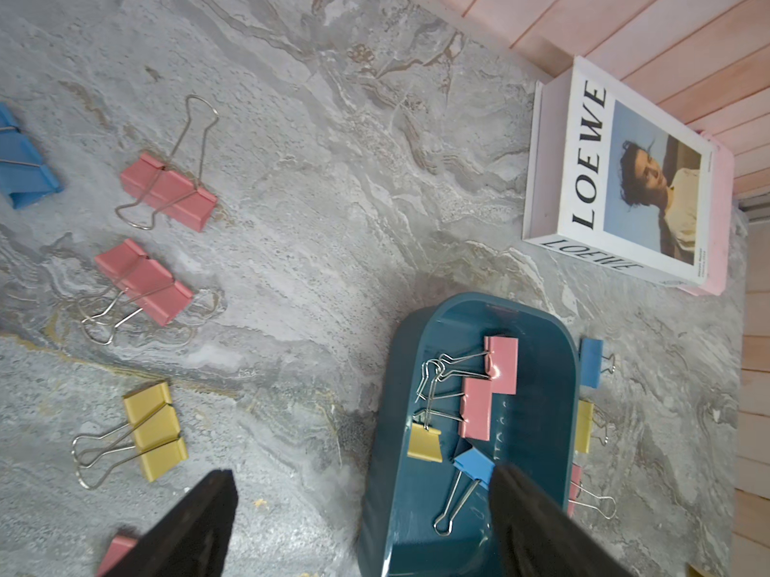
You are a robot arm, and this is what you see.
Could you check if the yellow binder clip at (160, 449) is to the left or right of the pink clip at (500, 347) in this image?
left
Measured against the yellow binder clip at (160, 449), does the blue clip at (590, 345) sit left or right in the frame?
right
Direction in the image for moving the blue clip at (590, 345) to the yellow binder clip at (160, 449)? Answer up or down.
down
